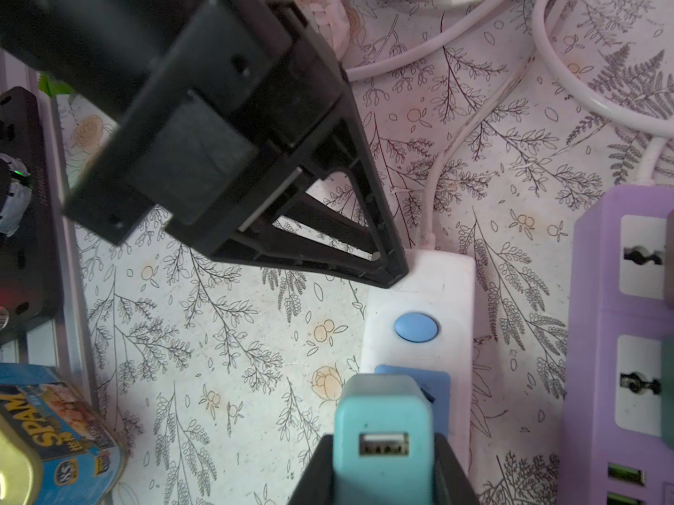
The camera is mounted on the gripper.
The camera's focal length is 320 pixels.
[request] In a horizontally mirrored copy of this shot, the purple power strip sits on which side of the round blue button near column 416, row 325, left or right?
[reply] Left
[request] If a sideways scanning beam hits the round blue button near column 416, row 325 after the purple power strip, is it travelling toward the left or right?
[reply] Left
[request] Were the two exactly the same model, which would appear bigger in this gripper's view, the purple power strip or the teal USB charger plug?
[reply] The teal USB charger plug
